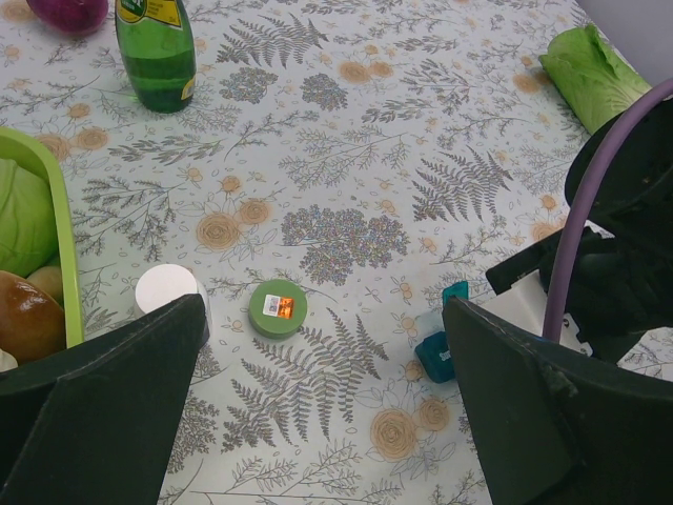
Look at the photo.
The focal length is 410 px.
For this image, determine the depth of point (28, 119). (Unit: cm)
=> 39.9 cm
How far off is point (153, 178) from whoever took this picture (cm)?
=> 39.8 cm
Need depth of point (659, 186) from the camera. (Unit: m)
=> 0.163 m
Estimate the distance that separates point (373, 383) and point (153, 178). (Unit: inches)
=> 11.1 in
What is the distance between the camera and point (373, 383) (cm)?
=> 35.4 cm
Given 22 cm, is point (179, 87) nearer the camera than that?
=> Nope
